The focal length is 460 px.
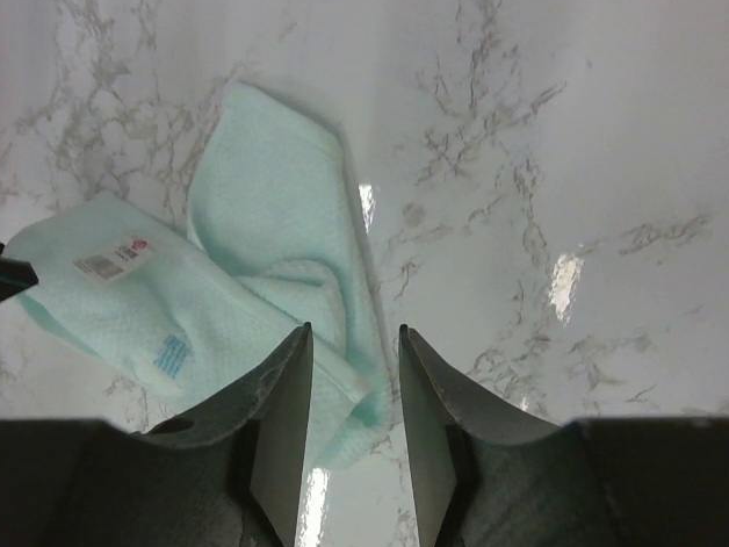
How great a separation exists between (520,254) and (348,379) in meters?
0.114

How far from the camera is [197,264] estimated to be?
281mm

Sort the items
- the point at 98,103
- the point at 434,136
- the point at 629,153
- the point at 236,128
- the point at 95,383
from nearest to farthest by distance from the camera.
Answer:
the point at 629,153 < the point at 434,136 < the point at 236,128 < the point at 98,103 < the point at 95,383

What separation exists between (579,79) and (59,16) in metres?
0.340

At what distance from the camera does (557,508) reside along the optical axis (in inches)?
1.53

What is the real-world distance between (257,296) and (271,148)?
0.090 meters

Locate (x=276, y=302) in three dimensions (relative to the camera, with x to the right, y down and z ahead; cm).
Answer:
(-5.0, 1.7, 25.8)

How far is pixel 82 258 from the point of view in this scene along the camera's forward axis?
288mm

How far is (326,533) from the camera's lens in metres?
0.310

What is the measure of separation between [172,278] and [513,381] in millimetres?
218

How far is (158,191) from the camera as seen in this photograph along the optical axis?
0.308m

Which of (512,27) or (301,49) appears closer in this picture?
(512,27)

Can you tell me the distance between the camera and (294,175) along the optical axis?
0.892 ft

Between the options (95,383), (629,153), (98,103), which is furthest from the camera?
(95,383)

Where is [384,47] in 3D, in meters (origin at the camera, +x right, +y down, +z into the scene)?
(0.011, -0.122, 0.245)

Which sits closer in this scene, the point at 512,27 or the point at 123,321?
the point at 512,27

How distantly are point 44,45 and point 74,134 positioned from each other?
0.213 feet

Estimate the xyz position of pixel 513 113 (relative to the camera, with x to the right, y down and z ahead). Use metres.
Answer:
(0.076, -0.081, 0.230)

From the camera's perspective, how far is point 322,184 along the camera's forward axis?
26.7cm

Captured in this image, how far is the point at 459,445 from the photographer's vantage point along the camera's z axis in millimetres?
63

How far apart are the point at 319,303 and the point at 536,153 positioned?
0.137 metres

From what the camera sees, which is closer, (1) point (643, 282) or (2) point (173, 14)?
(1) point (643, 282)

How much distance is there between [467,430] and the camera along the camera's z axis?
68 mm
